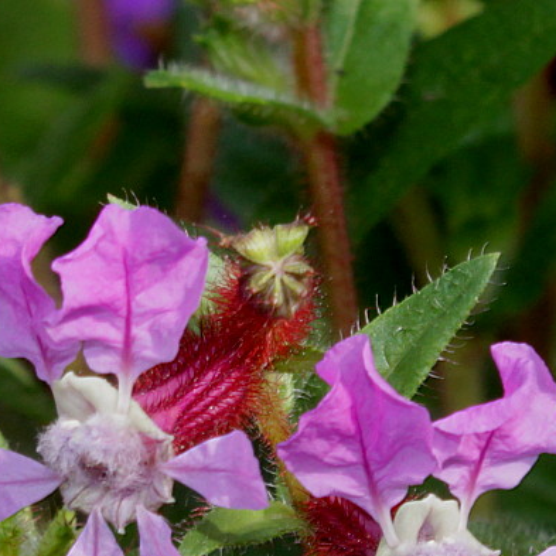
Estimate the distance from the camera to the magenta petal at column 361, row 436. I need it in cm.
13.1 centimetres

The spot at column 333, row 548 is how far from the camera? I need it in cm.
14.1 centimetres

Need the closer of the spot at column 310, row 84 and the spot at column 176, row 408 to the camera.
the spot at column 176, row 408

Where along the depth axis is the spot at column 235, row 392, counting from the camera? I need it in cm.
14.0 centimetres

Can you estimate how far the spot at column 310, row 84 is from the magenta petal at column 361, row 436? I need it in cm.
6.7 centimetres

